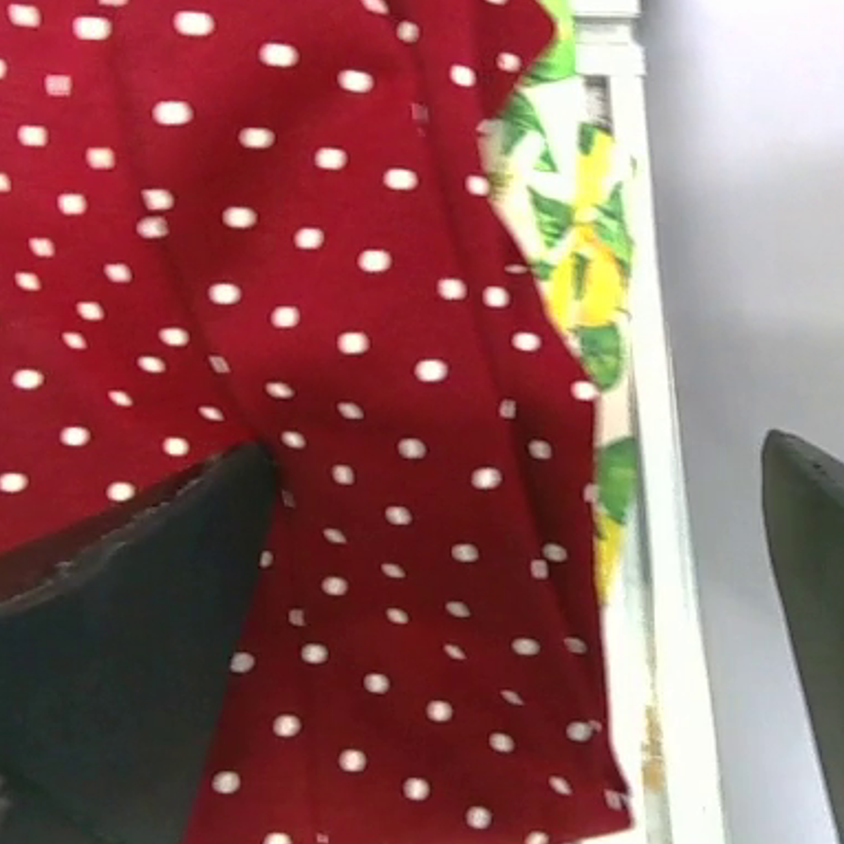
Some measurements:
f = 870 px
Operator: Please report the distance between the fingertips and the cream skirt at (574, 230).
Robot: 7 centimetres
